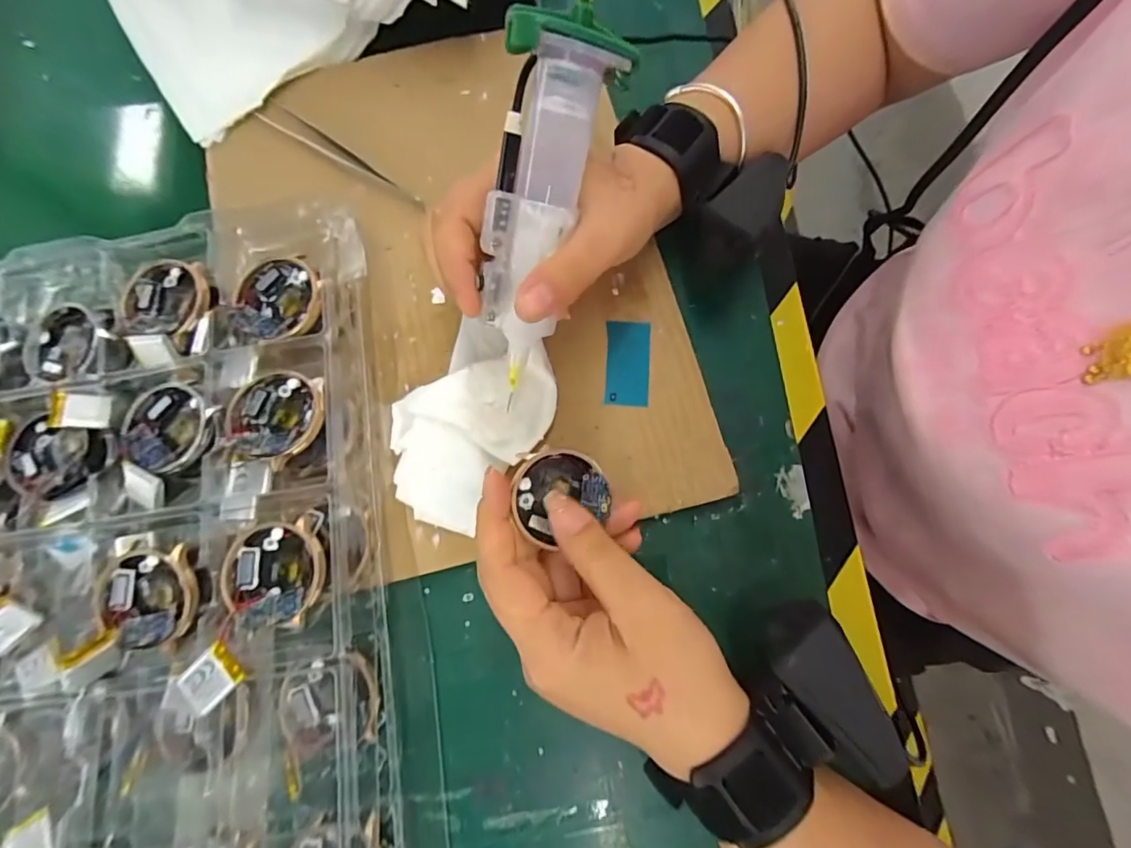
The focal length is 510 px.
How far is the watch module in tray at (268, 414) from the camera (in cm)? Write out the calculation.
Edges: (224, 419), (324, 419)
Real size: about 4.7 cm
Apparent size = 324 - 224 = 100 px
Distance = focal length * real size / apparent size = 510 * 4.7 / 100 = 24.0 cm
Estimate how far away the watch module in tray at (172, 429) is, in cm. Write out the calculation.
Edges: (120, 429), (214, 429)
Real size: about 4.6 cm
Apparent size = 214 - 120 = 94 px
Distance = focal length * real size / apparent size = 510 * 4.6 / 94 = 25.0 cm
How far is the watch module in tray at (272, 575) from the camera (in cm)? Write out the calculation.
Edges: (219, 575), (326, 575)
Real size: about 4.8 cm
Apparent size = 326 - 219 = 107 px
Distance = focal length * real size / apparent size = 510 * 4.8 / 107 = 22.9 cm
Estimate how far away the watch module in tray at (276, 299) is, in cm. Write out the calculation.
Edges: (234, 300), (320, 300)
Real size: about 4.3 cm
Apparent size = 320 - 234 = 86 px
Distance = focal length * real size / apparent size = 510 * 4.3 / 86 = 25.5 cm
